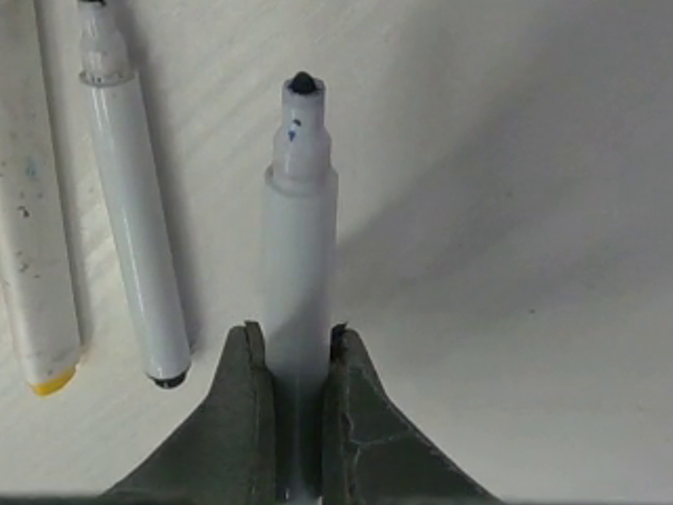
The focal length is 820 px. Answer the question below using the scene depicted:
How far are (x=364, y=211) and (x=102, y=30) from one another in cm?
5.1

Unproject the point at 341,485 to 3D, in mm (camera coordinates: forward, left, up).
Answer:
(80, 0, -23)

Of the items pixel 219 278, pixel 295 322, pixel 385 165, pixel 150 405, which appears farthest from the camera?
pixel 150 405

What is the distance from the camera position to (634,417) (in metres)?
0.166

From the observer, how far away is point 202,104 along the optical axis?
0.130 m

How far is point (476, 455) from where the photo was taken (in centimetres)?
18.2

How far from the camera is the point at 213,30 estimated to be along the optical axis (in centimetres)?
12.1

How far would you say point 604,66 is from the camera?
117 millimetres

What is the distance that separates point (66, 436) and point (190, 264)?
75 millimetres

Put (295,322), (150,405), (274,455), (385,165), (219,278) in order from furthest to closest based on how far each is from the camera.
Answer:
1. (150,405)
2. (219,278)
3. (385,165)
4. (295,322)
5. (274,455)

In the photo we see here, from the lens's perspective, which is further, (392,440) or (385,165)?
(385,165)

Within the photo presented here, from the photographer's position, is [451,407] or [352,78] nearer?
[352,78]

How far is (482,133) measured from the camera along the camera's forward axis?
12.7cm

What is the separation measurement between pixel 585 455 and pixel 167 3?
125 millimetres

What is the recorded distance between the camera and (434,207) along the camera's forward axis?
5.41 inches

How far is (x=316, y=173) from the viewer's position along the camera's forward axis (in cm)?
9.8

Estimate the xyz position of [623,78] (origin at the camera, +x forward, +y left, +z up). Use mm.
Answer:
(117, -41, 25)

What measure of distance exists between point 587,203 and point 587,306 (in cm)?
2.3

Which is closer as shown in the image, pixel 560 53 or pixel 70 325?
pixel 560 53

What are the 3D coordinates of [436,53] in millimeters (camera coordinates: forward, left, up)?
(119, -14, 29)

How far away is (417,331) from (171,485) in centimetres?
8.5

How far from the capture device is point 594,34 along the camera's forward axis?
0.114m
